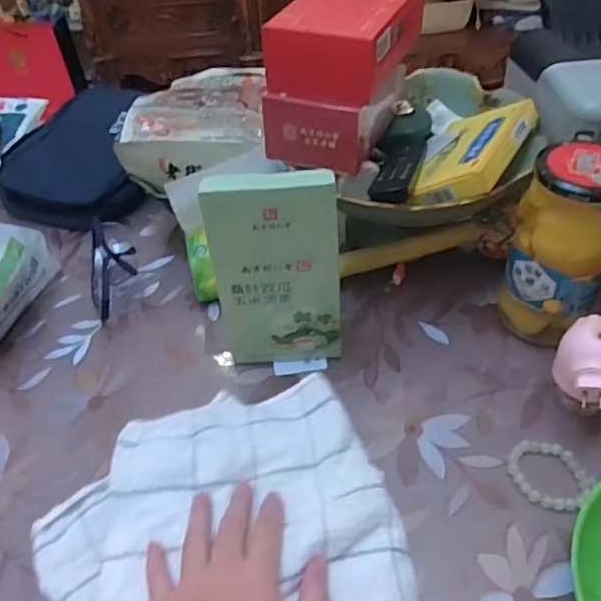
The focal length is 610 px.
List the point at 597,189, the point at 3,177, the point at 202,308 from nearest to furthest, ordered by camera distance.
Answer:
1. the point at 597,189
2. the point at 202,308
3. the point at 3,177

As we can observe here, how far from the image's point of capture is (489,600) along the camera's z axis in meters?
0.456

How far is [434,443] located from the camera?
54.9cm

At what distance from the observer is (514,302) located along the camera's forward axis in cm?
61.4

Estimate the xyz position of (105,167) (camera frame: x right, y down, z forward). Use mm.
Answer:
(-268, -183, 837)

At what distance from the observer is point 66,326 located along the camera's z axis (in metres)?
0.688

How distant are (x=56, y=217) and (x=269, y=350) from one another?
1.310 ft

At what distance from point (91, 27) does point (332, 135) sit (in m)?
1.658

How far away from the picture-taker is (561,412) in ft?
1.852

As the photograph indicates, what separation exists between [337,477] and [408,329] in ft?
0.639

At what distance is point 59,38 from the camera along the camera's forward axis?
6.636 feet

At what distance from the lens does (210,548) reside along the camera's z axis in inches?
18.06

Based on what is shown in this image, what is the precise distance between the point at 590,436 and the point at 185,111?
1.819ft

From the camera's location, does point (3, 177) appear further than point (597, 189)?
Yes

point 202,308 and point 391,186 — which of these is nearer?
point 391,186

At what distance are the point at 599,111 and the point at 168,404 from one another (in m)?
0.512

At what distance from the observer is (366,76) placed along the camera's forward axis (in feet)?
1.795

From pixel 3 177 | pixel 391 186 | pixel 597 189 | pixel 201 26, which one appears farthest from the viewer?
pixel 201 26

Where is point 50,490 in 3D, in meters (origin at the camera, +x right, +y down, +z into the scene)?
(-0.220, 0.167, 0.540)

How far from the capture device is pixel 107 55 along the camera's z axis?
201.1 cm

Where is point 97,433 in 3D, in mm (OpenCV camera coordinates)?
(-191, 125, 577)

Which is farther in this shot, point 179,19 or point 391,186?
point 179,19

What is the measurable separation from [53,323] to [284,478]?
337mm
